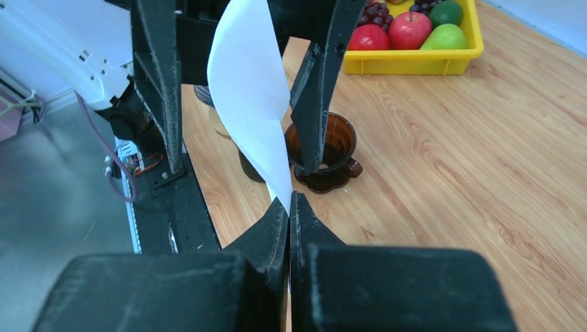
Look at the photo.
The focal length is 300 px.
[request] Not the pixel distance, the real one: how far is point <348, 101> from point <260, 57> in inches?
[reply] roughly 18.8 inches
[request] Not the pixel distance, the real one: how far is point <542, 131> from point <356, 187> in inches?
[reply] roughly 12.0 inches
[request] Not the pixel distance, the real one: how far is point <442, 45> from point <228, 63> in inches?
[reply] roughly 20.9 inches
[request] Find how much deeper point <348, 101> is than point <260, 57> in this image. Answer in inches.
[reply] roughly 17.9 inches
[request] How far off is point <442, 45> from whoever took this picture in inches?
[reply] roughly 20.2 inches
[request] At what distance from the camera does point <542, 131> appear in inches?
[reply] roughly 18.2 inches
[request] How far does the camera sit from point <228, 63> in inches?
[reply] roughly 4.0 inches
[request] Does point <33, 102> lie beyond 20 inches of the camera?
[reply] yes
